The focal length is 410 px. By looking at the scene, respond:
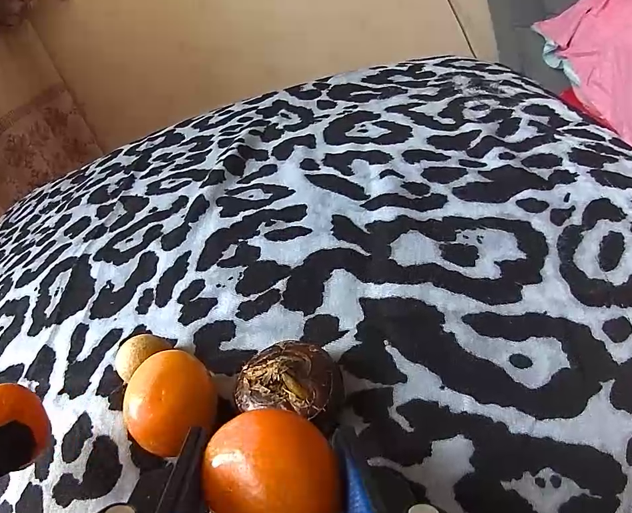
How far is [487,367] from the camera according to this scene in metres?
0.144

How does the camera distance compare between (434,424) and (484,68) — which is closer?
(434,424)

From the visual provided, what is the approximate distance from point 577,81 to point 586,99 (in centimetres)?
7.4

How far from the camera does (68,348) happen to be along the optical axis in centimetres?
21.7

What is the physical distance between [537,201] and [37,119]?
62.96 inches

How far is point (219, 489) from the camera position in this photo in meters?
0.087

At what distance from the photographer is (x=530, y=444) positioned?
0.116 metres

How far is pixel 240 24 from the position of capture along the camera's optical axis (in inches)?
53.76

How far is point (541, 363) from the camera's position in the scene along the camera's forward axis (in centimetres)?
13.8

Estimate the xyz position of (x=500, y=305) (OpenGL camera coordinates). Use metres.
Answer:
(0.080, -0.018, -0.164)

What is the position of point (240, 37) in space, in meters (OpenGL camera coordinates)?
(-0.257, 0.850, -1.393)

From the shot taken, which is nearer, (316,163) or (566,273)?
(566,273)

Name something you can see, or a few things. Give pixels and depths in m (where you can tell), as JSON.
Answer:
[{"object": "dark brown hairy fruit", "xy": [289, 382], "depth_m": 0.133}, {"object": "little tan round fruit", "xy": [140, 354]}, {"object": "smooth orange", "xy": [272, 483], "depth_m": 0.085}]

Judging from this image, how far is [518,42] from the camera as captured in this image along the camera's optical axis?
1279 mm

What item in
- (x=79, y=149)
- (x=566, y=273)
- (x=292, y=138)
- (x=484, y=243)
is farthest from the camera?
(x=79, y=149)

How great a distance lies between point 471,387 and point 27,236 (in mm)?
466

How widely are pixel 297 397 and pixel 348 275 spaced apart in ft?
0.263

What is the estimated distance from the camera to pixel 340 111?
36.8 cm
